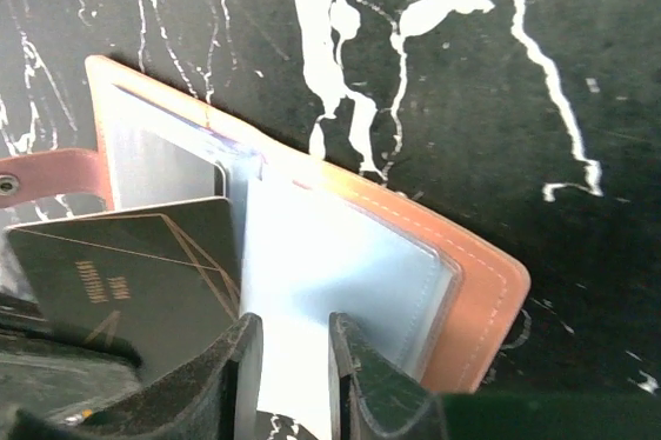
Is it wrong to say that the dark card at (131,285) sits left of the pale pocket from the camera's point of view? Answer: no
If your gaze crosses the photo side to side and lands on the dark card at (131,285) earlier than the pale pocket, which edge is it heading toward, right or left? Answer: right
